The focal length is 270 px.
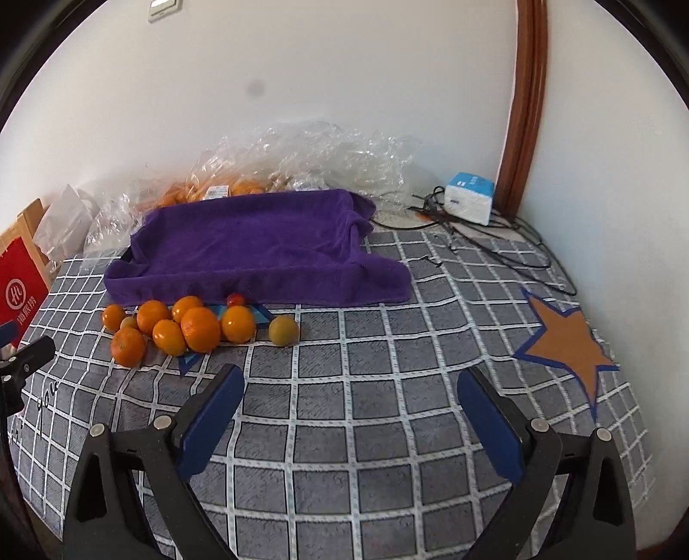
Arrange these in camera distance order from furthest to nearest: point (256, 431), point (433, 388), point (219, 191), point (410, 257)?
point (219, 191), point (410, 257), point (433, 388), point (256, 431)

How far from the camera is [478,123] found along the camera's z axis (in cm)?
45.3

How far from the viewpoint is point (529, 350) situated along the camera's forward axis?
0.736 feet

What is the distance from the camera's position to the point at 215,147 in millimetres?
409

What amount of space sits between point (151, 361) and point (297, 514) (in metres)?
0.190

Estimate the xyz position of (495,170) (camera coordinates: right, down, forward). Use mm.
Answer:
(354, -300, 526)

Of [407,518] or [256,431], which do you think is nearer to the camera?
[407,518]

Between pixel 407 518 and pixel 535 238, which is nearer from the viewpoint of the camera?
pixel 407 518

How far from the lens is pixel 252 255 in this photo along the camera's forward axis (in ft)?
1.049

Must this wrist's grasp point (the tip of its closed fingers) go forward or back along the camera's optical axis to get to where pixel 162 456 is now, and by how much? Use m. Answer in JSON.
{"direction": "back", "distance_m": 0.080}

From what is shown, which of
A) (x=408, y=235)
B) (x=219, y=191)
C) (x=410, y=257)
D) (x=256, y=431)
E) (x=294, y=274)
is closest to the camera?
(x=256, y=431)

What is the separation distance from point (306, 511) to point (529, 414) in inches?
7.43

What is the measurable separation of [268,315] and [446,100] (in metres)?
0.542

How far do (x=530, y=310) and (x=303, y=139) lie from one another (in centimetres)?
47.0

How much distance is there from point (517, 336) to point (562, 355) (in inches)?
2.54

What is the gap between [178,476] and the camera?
4.4 cm

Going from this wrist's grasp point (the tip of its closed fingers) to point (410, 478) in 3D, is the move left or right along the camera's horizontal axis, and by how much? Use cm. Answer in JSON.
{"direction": "right", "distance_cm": 4.0}

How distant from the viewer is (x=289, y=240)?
34.2 cm

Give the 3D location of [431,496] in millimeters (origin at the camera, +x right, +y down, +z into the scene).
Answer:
(56, 138, 135)

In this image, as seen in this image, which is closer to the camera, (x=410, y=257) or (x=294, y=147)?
(x=410, y=257)

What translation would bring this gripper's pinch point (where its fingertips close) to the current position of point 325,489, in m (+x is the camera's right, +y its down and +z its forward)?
(-0.017, 0.093, 0.011)

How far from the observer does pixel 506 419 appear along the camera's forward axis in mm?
69

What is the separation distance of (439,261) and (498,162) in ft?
1.375

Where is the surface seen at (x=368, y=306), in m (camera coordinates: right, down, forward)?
(0.019, 0.012, 0.270)

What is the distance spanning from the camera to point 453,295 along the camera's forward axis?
272mm

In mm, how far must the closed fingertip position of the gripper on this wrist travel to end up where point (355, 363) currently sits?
93

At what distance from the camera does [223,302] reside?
0.257 m
